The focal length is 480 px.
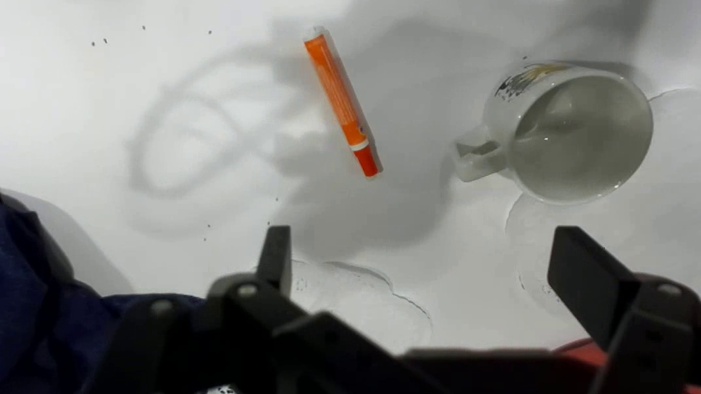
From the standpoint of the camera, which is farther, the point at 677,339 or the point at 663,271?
the point at 663,271

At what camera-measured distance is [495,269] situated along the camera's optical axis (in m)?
0.496

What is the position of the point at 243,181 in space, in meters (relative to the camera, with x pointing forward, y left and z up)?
(0.432, 0.097, 0.014)

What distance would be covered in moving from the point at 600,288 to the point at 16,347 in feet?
1.334

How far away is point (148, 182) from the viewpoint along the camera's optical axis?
1.396 feet

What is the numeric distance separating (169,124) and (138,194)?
0.249 feet

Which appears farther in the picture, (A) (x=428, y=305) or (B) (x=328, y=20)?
(A) (x=428, y=305)

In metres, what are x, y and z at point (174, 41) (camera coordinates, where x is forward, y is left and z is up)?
(0.373, 0.139, 0.123)

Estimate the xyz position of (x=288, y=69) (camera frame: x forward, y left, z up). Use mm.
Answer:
(389, 51, 104)

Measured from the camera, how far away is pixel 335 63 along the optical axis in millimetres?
381

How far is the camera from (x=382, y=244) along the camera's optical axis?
0.474 metres

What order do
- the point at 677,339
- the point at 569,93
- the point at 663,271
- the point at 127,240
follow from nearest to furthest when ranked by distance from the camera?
the point at 677,339 < the point at 569,93 < the point at 127,240 < the point at 663,271

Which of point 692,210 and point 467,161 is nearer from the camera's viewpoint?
point 467,161

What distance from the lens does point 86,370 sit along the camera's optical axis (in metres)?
0.421

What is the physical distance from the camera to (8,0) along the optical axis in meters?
0.350

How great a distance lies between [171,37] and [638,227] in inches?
18.21

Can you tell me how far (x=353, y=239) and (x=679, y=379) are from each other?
389 mm

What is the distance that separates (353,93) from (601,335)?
0.302m

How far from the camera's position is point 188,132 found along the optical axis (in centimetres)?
40.7

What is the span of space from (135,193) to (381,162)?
22.4 cm

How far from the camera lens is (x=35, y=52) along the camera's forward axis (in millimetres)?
368

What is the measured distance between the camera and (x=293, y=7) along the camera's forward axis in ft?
1.207

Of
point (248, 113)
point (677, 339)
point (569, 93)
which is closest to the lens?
point (677, 339)
